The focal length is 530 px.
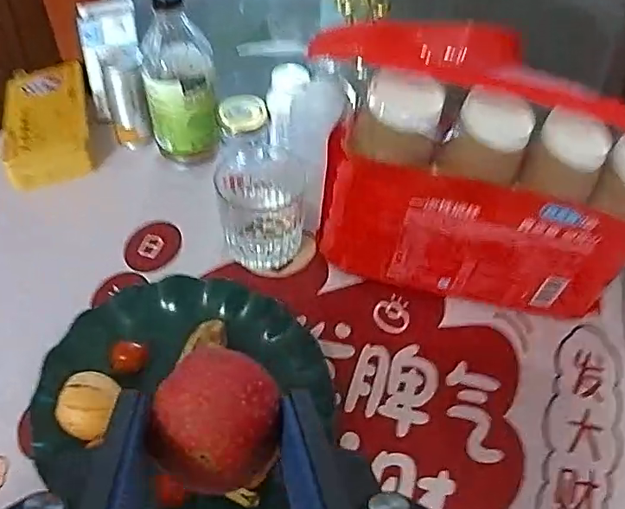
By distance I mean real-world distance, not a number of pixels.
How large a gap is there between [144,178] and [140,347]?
0.223m

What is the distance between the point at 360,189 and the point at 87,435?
0.275 metres

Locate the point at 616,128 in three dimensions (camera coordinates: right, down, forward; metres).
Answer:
(0.234, -0.093, 0.344)

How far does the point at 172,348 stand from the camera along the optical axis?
1.398ft

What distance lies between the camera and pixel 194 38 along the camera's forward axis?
47.1cm

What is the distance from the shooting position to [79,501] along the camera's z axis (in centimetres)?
7.6

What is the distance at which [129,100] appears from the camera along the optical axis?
0.537 meters

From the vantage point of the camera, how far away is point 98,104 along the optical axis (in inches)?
23.33

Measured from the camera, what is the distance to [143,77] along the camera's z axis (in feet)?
1.606

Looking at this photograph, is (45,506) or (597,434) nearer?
(45,506)

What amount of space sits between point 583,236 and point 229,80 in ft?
1.294

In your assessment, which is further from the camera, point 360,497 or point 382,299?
point 382,299

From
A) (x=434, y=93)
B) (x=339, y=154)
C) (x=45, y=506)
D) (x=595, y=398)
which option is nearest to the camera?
(x=45, y=506)

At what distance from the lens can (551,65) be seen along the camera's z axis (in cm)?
47.7

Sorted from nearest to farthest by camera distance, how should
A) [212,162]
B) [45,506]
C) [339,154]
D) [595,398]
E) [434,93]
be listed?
[45,506]
[434,93]
[339,154]
[595,398]
[212,162]

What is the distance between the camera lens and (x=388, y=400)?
1.386 feet

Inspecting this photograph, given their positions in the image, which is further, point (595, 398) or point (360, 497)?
point (595, 398)

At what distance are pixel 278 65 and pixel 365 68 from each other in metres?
0.210

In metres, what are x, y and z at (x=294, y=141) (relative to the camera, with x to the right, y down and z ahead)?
(-0.016, -0.108, 0.498)

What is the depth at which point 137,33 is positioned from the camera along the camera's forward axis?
56.2 centimetres

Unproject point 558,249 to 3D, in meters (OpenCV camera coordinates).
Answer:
(0.203, -0.005, 0.399)

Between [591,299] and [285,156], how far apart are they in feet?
1.078

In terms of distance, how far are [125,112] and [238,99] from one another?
0.421 feet
